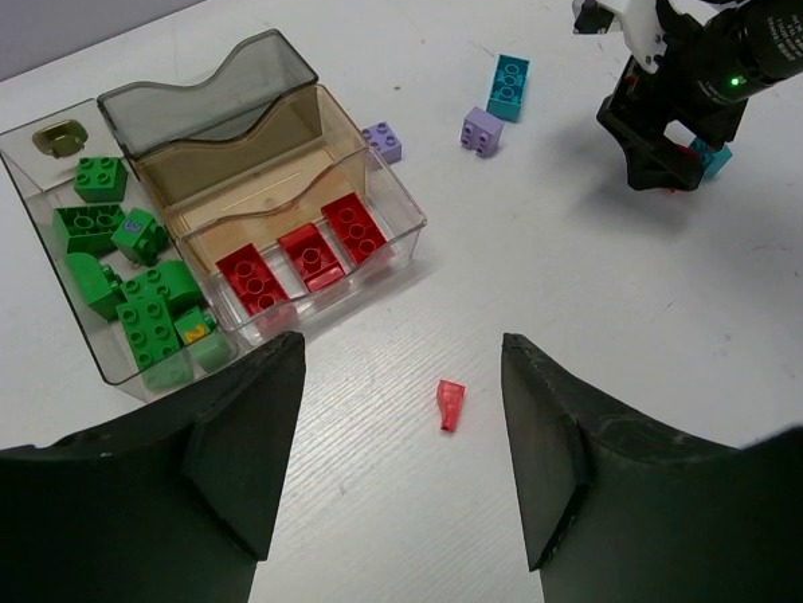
(1) Treated as a south-up map, would the lilac brick seen at 481,126 lie to the south of the green brick seen at 100,286?
Solution: Yes.
(2) If the gripper needs to retreat from the green brick seen at 100,286, does it go right or left from the camera's viewpoint?
Solution: Right.
(3) Moving from the green brick seen at 100,286 to the lilac brick seen at 481,126, does the horizontal pixel coordinate increase?
Solution: Yes.
(4) Seen from the camera, does reaching the green lego seen at 102,176 from its right put the hand between the lilac brick seen at 481,126 and the green lego seen at 102,176?
Solution: Yes.
(5) Moving your eyes downward from the top of the picture, which do you hit first: the lilac brick seen at 481,126 or the green brick seen at 100,286?
Solution: The lilac brick.
(6) Suppose the robot wants the green lego seen at 102,176 to leave its view as fast as possible. Should it rotate the camera left or right?
Solution: Right.
